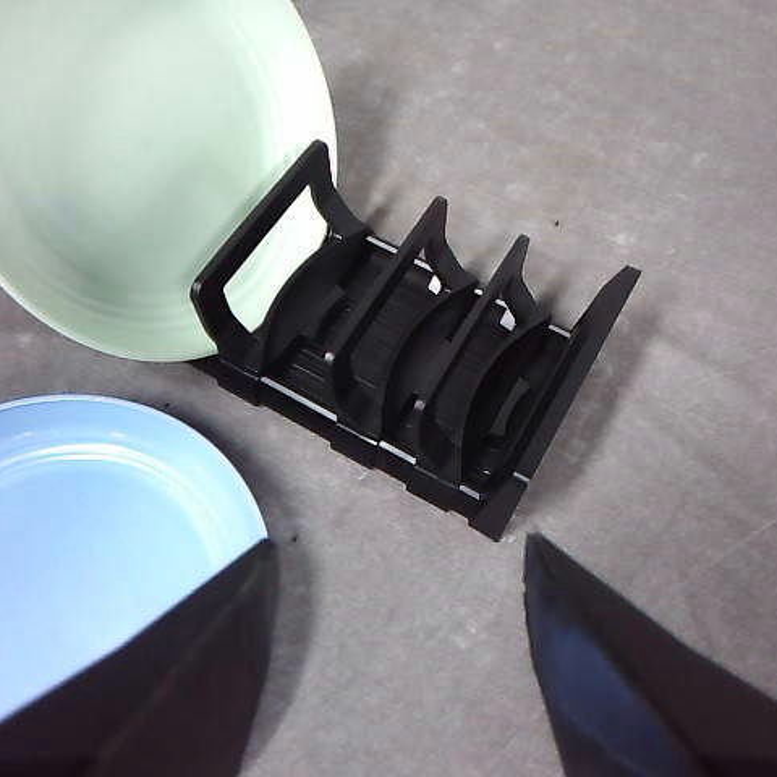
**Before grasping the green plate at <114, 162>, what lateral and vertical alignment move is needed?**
0.130 meters left and 0.046 meters up in the gripper frame.

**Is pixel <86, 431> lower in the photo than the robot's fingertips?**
No.

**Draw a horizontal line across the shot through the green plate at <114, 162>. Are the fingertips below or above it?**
The fingertips appear below the green plate at <114, 162> in the shot.

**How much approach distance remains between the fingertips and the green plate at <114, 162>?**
0.242 meters ahead.

